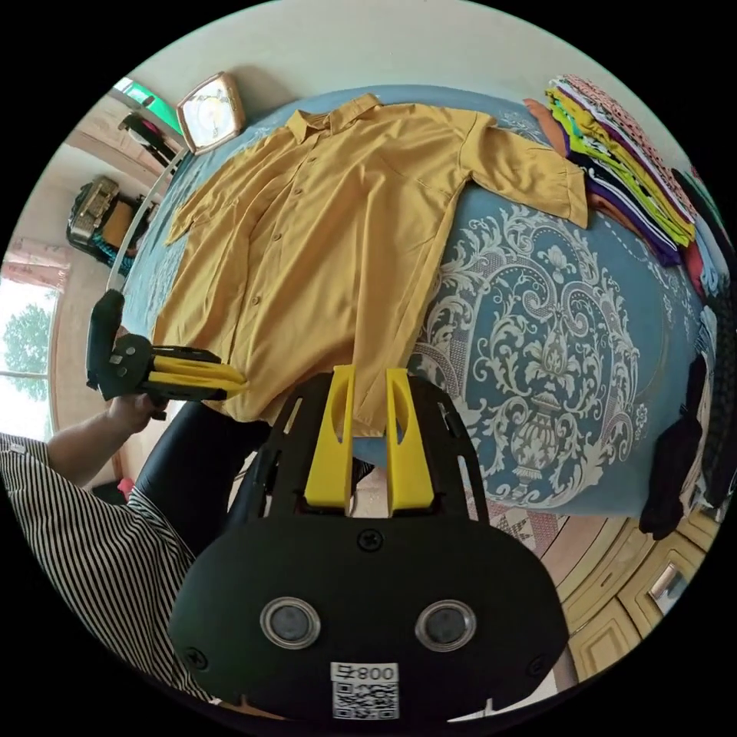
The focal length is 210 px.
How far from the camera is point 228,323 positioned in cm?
33.3

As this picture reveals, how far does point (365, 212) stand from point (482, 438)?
372mm

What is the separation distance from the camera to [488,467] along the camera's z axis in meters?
0.23

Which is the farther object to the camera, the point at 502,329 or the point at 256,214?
the point at 256,214

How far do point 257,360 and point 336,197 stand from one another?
30.6 cm

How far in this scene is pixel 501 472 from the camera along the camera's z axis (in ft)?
0.74

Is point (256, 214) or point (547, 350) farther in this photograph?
point (256, 214)

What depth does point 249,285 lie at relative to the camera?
334 millimetres

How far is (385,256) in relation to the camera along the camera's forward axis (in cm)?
26.8

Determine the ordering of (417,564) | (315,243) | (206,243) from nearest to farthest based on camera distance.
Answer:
(417,564), (315,243), (206,243)

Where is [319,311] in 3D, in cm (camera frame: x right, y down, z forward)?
(-7.2, -8.8, 29.1)

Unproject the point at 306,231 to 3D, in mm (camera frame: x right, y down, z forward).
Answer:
(-109, -242, 309)

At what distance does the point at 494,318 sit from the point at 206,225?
0.69m

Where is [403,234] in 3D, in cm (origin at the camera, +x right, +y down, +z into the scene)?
(4.7, -20.1, 27.1)

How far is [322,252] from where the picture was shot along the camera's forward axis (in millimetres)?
297

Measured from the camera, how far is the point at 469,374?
0.24 metres

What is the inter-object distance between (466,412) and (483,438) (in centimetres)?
4.0

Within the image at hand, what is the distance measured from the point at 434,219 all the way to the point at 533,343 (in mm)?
220

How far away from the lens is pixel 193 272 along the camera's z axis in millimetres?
378

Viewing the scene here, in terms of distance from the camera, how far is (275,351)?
0.30m

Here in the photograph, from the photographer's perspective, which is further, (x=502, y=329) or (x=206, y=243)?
(x=206, y=243)

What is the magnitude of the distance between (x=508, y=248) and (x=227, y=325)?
1.567 feet

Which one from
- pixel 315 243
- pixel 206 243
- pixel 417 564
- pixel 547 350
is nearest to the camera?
pixel 417 564
